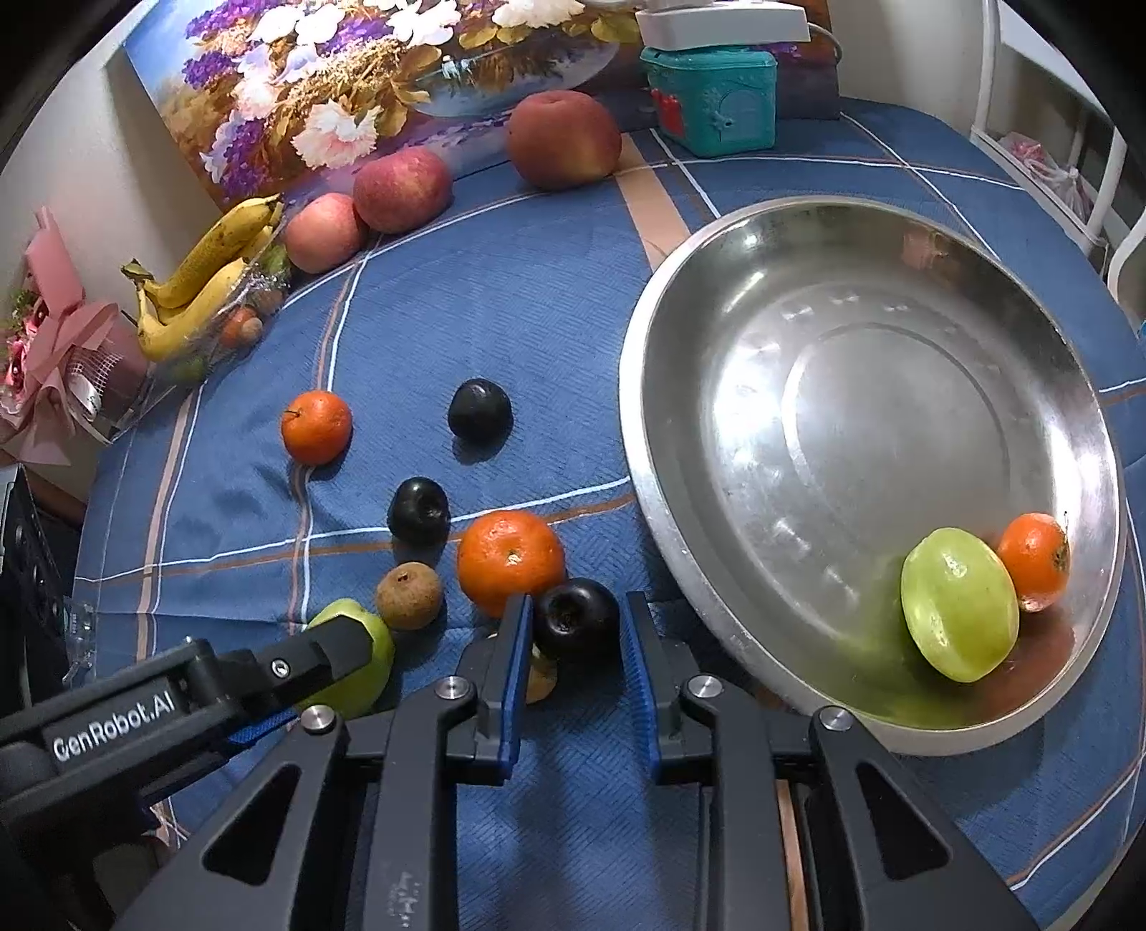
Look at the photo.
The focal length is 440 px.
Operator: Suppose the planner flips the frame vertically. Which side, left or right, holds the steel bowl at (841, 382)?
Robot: right
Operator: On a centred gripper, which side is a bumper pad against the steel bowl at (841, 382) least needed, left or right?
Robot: left
